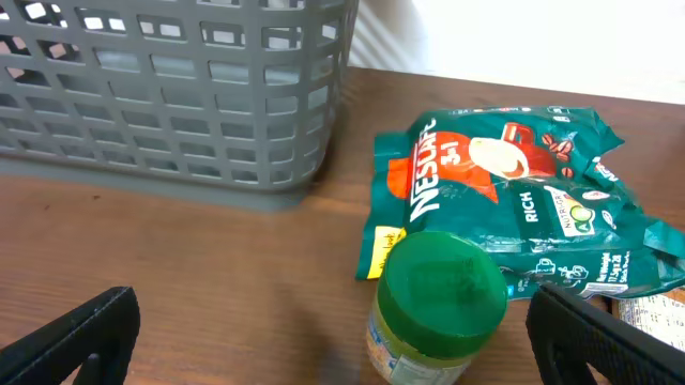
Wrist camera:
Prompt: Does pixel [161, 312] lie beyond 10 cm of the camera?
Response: yes

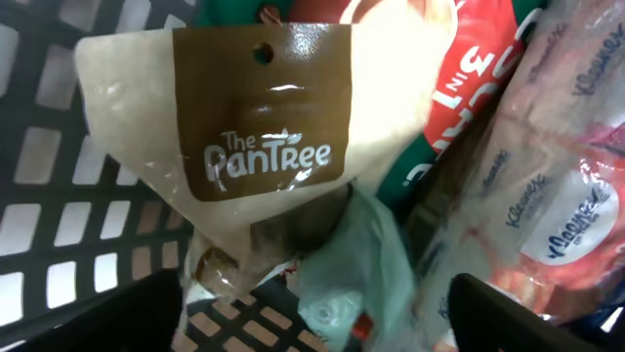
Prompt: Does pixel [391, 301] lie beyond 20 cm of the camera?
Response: no

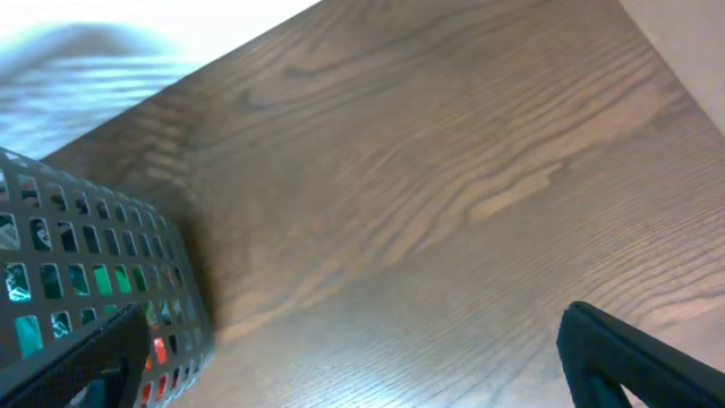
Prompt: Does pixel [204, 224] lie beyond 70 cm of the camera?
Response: no

